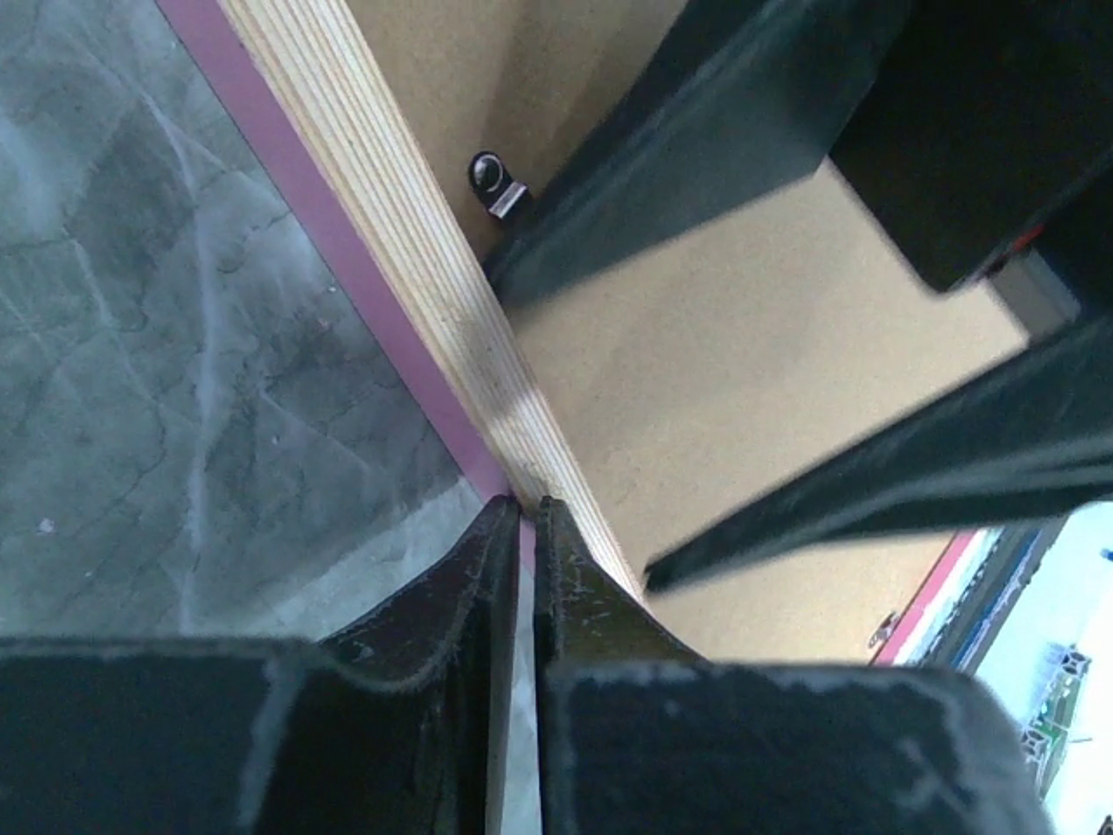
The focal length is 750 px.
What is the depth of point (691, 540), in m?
0.108
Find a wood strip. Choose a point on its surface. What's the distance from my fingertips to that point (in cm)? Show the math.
Where the fingertips would meet: at (527, 510), depth ~ 14.9 cm
Wood strip: at (301, 33), depth ~ 9.5 cm
Ahead = object depth - fingertip depth = 9.5 - 14.9 = -5.4 cm
Right of the fingertips ~ -2.7 cm
Down from the fingertips ~ -6.7 cm
Straight-line distance = sqrt(ahead**2 + right**2 + down**2) = sqrt((-5.4)**2 + (-2.7)**2 + (-6.7)**2) = 9.0 cm
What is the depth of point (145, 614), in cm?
12.2
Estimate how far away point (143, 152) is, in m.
0.102
